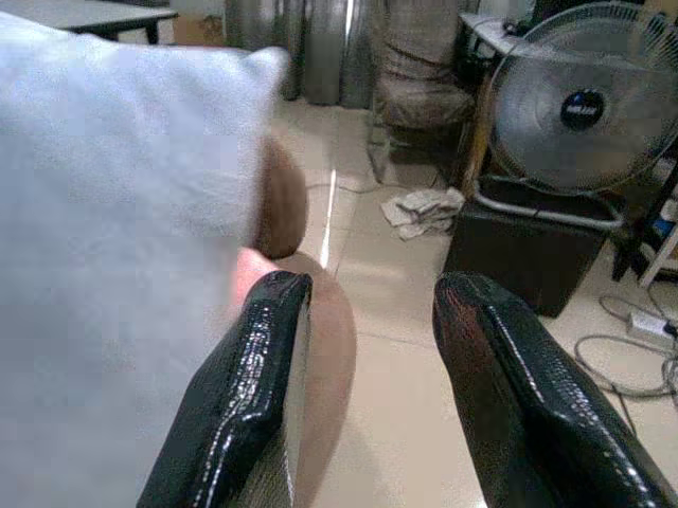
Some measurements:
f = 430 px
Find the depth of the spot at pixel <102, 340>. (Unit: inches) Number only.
7.9
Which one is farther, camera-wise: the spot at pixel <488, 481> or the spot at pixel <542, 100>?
spot at pixel <542, 100>
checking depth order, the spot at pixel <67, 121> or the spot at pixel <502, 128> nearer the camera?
spot at pixel <67, 121>
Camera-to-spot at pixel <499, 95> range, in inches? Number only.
45.0
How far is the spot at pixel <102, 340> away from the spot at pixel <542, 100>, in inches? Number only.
45.6
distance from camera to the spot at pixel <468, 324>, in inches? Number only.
3.1
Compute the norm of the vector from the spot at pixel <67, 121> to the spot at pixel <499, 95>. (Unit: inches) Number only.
45.2
